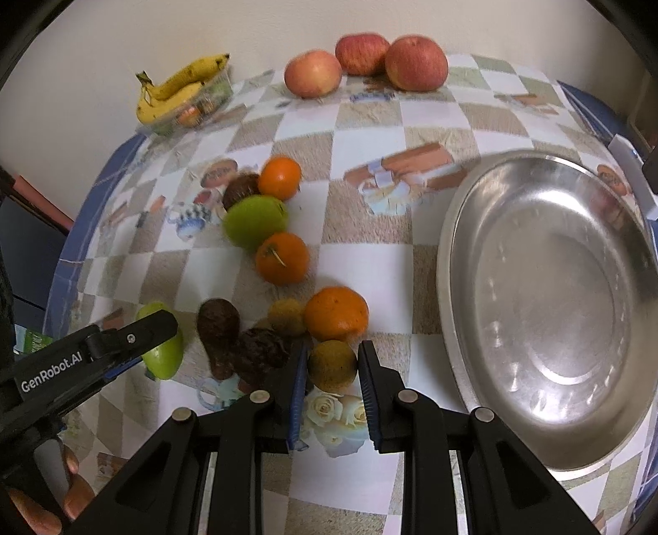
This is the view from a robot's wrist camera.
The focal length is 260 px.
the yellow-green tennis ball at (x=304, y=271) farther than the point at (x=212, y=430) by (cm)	not in the image
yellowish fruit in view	yes
